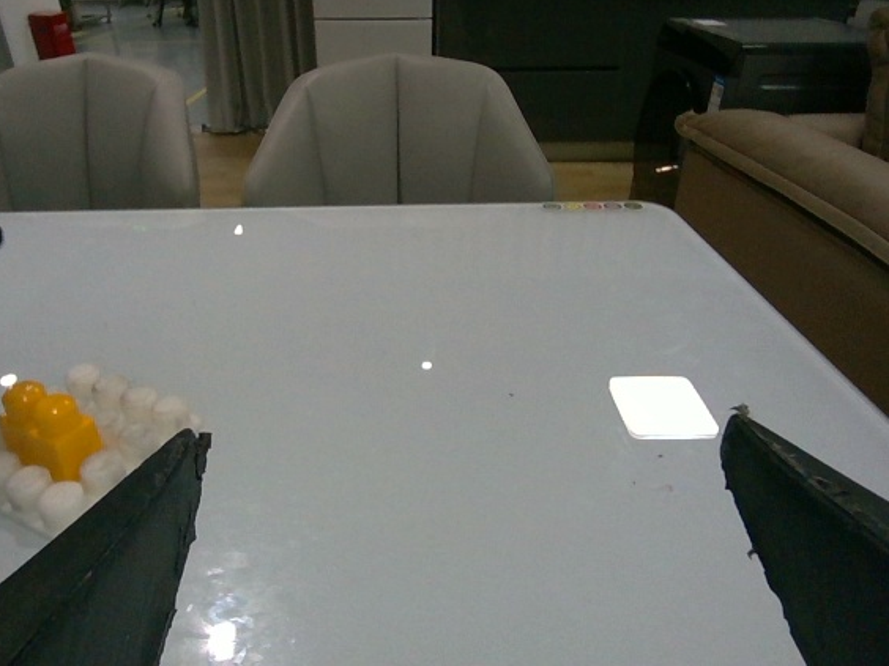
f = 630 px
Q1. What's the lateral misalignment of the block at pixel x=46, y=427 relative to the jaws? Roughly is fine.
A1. Left by 9 inches.

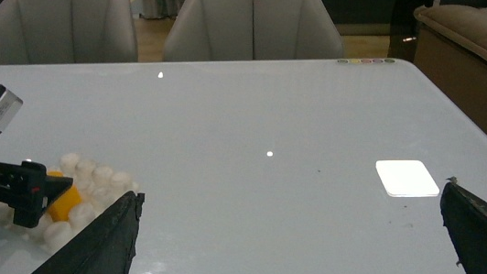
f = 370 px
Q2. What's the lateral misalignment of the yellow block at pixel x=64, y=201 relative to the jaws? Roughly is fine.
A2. Left by 9 inches.

